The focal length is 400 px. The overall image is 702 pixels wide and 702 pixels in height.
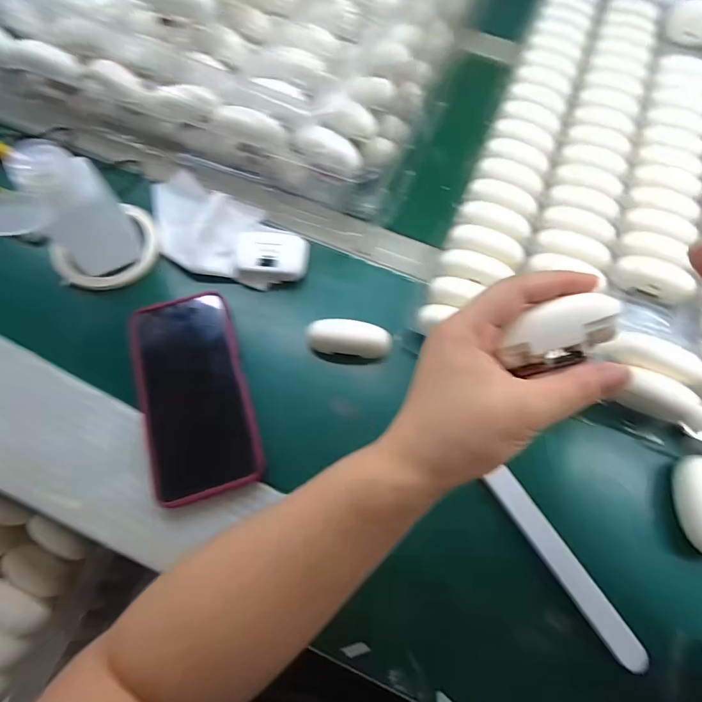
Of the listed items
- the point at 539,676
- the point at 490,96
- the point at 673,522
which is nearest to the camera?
the point at 539,676

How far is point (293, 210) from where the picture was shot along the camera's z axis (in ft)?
1.278

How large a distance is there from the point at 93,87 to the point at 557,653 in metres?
0.599

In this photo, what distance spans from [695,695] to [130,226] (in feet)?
1.808

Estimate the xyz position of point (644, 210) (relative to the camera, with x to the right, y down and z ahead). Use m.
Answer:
(0.290, -0.139, 0.399)

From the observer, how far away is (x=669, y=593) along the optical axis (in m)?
0.290

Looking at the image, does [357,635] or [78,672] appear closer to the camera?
[78,672]

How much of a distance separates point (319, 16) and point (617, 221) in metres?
0.354

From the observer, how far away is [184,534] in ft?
0.941

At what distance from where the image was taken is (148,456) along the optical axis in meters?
0.301

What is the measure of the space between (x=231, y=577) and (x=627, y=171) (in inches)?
19.88

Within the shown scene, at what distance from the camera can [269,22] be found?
1.251 feet

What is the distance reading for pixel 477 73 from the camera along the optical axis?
48.5cm

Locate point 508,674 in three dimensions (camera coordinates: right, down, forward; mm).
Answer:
(107, 219, 274)

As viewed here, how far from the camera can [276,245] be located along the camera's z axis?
362 millimetres

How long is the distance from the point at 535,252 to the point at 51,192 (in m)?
0.394

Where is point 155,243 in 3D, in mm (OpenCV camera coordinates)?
(-181, -100, 375)

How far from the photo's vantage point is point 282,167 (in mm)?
372

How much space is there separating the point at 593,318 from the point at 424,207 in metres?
0.252

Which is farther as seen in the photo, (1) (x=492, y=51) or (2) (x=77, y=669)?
(1) (x=492, y=51)

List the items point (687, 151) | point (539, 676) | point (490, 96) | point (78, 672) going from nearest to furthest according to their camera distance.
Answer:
1. point (78, 672)
2. point (539, 676)
3. point (687, 151)
4. point (490, 96)

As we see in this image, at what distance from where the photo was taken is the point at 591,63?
0.476 m
